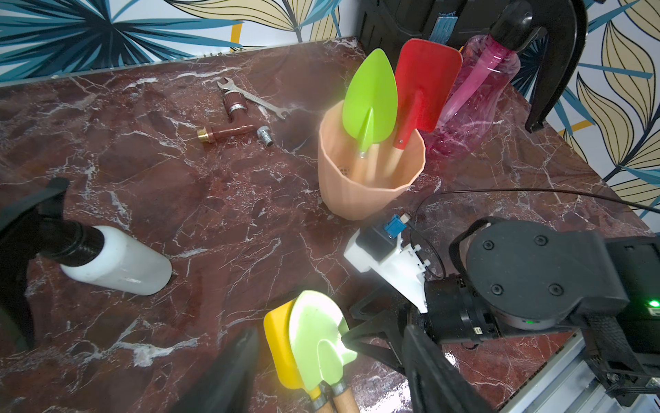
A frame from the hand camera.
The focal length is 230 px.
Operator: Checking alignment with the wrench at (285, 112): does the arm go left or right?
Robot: Left
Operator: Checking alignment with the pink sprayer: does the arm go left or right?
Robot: Right
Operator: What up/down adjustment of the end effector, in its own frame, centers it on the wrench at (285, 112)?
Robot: 1.5 inches up
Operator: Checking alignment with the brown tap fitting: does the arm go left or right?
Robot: Left
